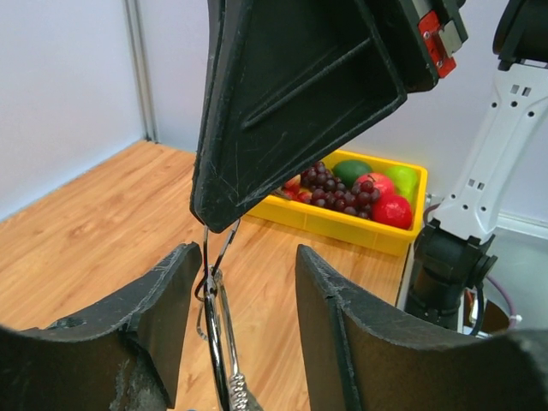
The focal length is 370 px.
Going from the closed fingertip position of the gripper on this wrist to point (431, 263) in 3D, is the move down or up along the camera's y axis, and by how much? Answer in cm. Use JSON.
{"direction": "down", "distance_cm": 5.5}

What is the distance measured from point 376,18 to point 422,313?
506 mm

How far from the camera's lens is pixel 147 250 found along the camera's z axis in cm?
62.8

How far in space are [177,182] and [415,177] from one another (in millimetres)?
499

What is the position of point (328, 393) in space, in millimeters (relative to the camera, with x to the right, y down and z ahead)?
(13, 46, 91)

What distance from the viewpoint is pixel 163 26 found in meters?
0.855

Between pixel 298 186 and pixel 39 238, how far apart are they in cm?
48.9

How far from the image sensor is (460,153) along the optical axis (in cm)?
75.5

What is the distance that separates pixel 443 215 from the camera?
46.5 centimetres

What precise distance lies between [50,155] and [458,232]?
2.540ft

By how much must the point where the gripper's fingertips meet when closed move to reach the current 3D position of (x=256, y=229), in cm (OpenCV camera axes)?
(-2.1, 2.7, 54.1)

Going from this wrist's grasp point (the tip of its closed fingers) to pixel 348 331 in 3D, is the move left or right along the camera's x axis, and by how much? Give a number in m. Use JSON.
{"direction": "right", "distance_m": 0.028}

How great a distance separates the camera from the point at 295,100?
0.125 meters

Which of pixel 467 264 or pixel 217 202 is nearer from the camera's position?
pixel 217 202

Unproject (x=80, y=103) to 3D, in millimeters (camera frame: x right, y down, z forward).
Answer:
(-433, -229, 798)

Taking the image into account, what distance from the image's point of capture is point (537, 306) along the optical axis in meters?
0.576

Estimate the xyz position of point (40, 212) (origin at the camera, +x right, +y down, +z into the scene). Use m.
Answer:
(-0.462, 0.015, 0.696)

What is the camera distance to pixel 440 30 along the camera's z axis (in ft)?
0.388

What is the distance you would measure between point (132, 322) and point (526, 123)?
440mm

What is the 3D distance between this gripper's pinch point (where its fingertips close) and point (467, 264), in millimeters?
403

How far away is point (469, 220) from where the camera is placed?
17.65 inches

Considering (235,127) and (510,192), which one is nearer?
(235,127)

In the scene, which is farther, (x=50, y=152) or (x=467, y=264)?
(x=50, y=152)

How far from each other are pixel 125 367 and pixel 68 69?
2.809 feet

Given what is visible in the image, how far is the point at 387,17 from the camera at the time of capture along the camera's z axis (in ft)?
0.374

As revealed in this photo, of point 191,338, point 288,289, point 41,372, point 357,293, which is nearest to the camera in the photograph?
point 41,372

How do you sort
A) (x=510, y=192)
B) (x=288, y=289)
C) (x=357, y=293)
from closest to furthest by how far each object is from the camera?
(x=357, y=293) → (x=288, y=289) → (x=510, y=192)
